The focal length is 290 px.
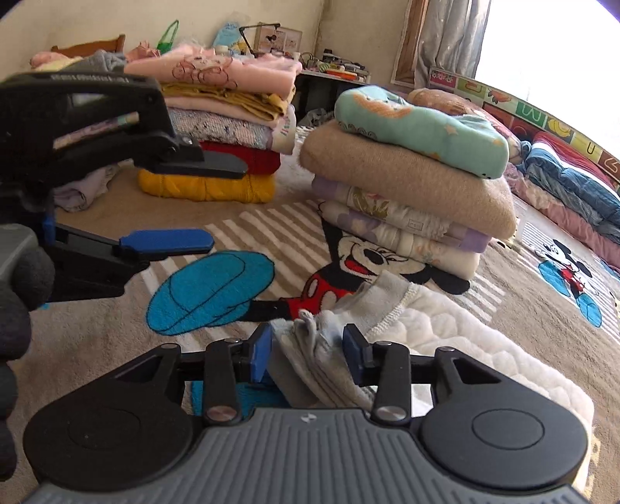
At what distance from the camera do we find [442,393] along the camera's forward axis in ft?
0.22

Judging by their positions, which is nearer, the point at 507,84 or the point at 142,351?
the point at 142,351

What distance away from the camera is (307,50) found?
1685mm

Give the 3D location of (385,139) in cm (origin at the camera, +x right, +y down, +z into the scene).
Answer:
(8.1, -12.5, 27.1)

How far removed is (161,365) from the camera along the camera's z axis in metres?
0.07

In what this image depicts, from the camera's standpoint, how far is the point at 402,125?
0.25m

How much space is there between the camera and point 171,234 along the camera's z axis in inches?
6.18

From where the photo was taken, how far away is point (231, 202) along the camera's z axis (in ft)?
1.20

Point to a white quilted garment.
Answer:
[446, 333]

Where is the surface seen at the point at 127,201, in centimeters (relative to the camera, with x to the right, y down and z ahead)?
(-23.7, -8.0, 32.6)

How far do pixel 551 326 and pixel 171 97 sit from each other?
556 mm

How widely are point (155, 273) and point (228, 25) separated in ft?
5.45

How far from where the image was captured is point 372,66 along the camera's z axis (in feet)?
4.97

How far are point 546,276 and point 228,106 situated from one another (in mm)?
569

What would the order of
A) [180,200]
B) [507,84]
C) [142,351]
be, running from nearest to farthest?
[142,351] → [180,200] → [507,84]

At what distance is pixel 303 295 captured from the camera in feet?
0.82

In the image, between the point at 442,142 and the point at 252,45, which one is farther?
the point at 252,45

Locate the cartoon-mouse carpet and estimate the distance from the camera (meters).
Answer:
(97, 349), 0.164 meters

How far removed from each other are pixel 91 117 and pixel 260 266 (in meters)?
0.21
